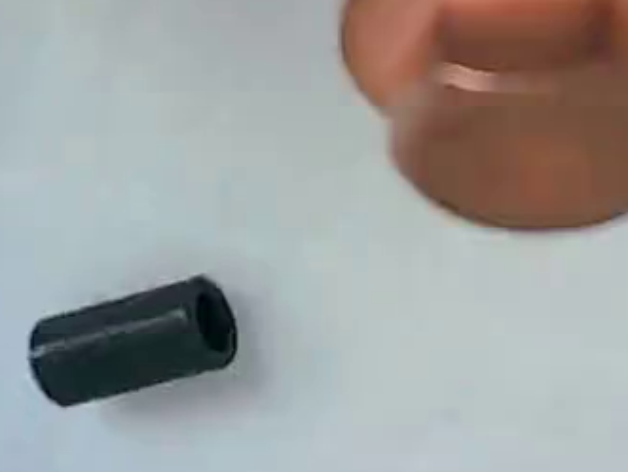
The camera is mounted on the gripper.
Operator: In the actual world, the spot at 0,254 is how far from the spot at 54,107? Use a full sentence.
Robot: The spot at 54,107 lies at a distance from the spot at 0,254 of about 5.7cm.
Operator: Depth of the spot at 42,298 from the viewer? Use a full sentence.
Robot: The estimated depth of the spot at 42,298 from the camera is 30.7cm.
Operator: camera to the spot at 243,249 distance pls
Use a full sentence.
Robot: The depth at the spot at 243,249 is 32.2cm.
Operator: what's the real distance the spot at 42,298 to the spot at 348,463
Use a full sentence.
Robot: From the spot at 42,298 to the spot at 348,463 it is 12.6cm.
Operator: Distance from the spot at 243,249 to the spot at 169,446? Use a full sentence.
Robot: A straight line from the spot at 169,446 to the spot at 243,249 would be 7.4cm long.
